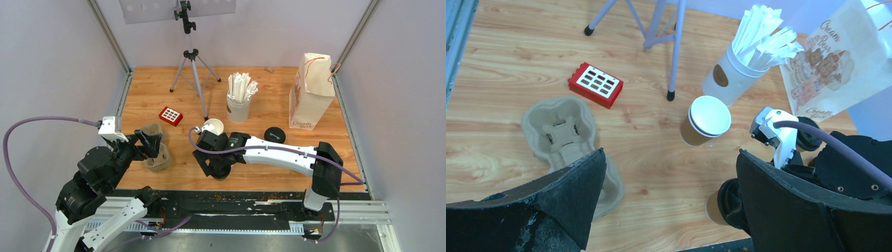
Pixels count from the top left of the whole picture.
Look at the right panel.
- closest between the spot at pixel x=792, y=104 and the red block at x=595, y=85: The red block at x=595, y=85.
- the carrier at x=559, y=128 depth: 41.2 cm.
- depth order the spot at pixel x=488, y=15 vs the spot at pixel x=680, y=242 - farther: The spot at pixel x=488, y=15.
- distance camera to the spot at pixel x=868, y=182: 17.8 cm.
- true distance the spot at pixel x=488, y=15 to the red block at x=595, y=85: 30.3 cm.
